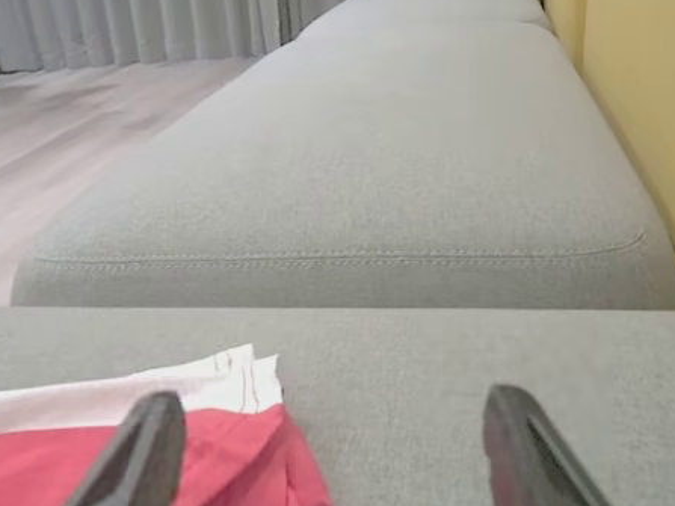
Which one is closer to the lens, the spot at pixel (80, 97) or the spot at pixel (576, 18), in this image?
the spot at pixel (576, 18)
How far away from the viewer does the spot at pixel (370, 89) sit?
3.0 ft
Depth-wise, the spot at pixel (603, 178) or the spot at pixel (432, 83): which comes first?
the spot at pixel (603, 178)
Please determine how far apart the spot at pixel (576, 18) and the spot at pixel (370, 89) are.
2.5 ft
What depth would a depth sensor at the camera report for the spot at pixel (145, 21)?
12.7 ft
